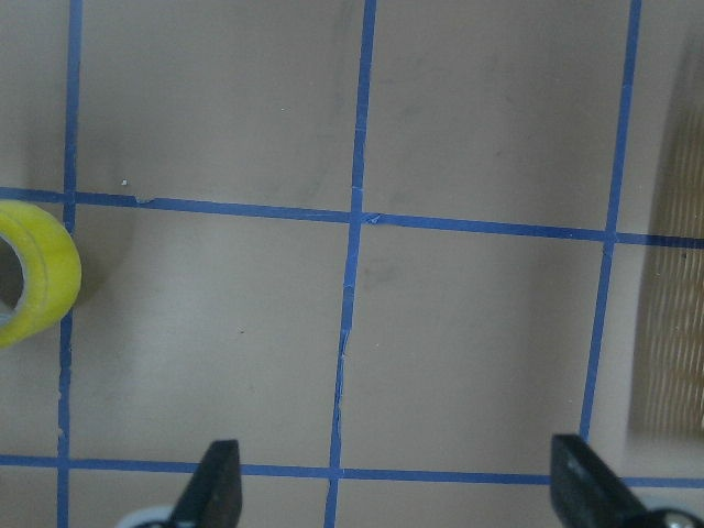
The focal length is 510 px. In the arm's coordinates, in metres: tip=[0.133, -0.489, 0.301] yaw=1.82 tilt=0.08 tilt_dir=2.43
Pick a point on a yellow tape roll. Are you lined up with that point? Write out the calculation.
Yellow tape roll: at (42, 246)
Spot straight below the gripper: (347, 313)
Error right in the image: about -0.226 m
Error up in the image: about 0.064 m
Image right, in the arm's axes = (cos(yaw), sin(yaw)) = (cos(1.82), sin(1.82)) = (-0.247, 0.969)
Image up, in the arm's axes = (-sin(yaw), cos(yaw)) = (-0.969, -0.247)
Move = error right * image right + error up * image up = -0.226 * (-0.247, 0.969) + 0.064 * (-0.969, -0.247) = (-0.006, -0.235) m
Target = tip + move = (0.133, -0.489) + (-0.006, -0.235) = (0.127, -0.724) m
Length of the move = sqrt((-0.006)^2 + (-0.235)^2) = 0.235 m
Lined up (within 0.02 m)? 0.235 >= 0.02, so no
